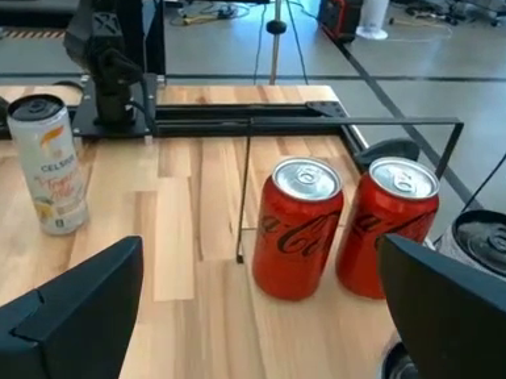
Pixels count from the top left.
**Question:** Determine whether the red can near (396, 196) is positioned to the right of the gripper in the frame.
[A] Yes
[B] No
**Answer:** A

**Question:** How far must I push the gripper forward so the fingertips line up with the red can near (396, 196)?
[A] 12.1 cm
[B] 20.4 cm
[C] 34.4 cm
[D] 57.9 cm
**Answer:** B

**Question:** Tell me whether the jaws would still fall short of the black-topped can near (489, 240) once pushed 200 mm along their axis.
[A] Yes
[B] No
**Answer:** B

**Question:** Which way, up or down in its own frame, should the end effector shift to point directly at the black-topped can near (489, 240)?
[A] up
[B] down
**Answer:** B

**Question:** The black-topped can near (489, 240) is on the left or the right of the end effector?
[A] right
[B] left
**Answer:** A

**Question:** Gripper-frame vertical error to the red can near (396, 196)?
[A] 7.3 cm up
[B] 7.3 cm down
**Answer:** B

